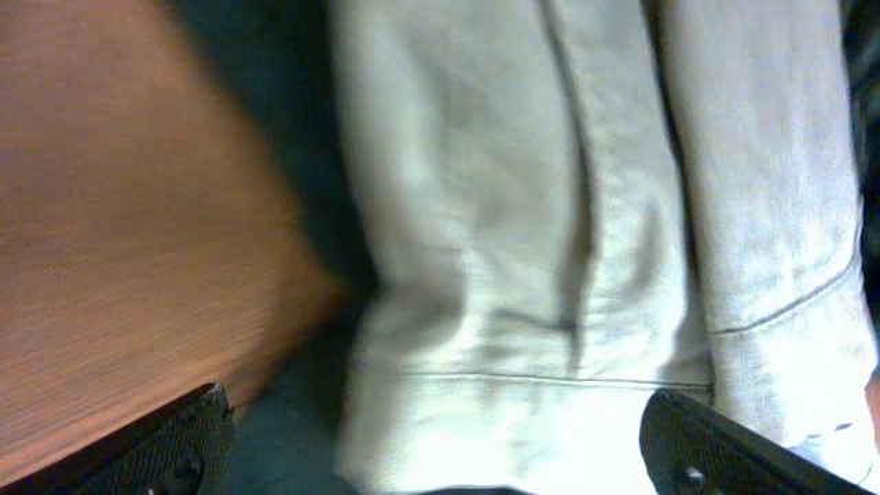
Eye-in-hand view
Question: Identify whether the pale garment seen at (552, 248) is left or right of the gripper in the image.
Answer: right

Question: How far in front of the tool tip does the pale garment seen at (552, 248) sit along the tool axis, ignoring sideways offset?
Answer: ~10.7 cm

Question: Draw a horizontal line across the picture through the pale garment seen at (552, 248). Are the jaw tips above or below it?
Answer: below

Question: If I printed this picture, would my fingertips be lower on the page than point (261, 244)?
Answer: yes

